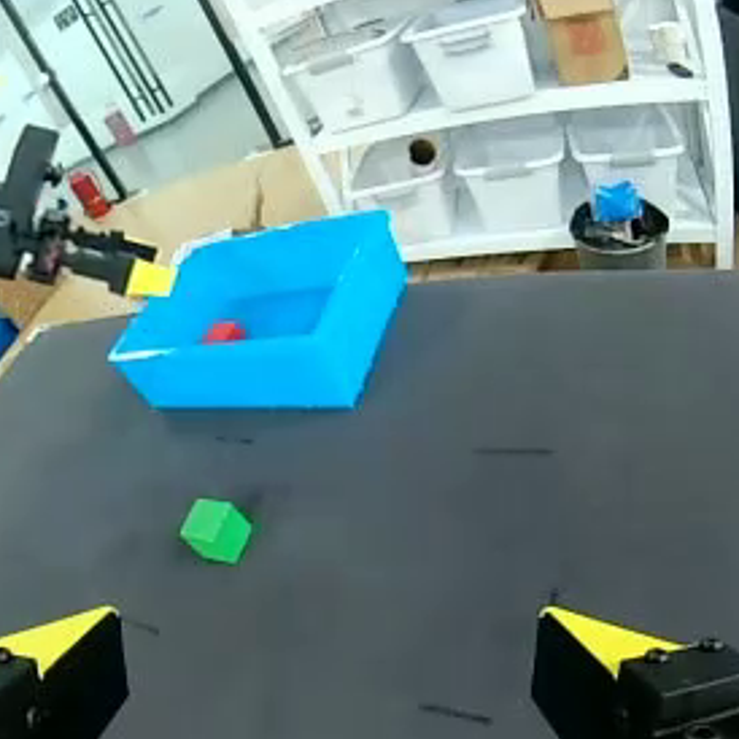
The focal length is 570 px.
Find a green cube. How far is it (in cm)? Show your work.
Position in the image: (219, 527)
Edge pixels: (181, 526), (250, 536)
Apparent size = √((250 − 181)² + (536 − 526)²) = 70 px
True size ≈ 4.6 cm
Distance from the camera = focal length × true size / apparent size = 570 × 4.6 / 70 = 37.5 cm
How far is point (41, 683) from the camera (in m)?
0.070
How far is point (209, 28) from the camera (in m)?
2.890
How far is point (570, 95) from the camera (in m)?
1.117
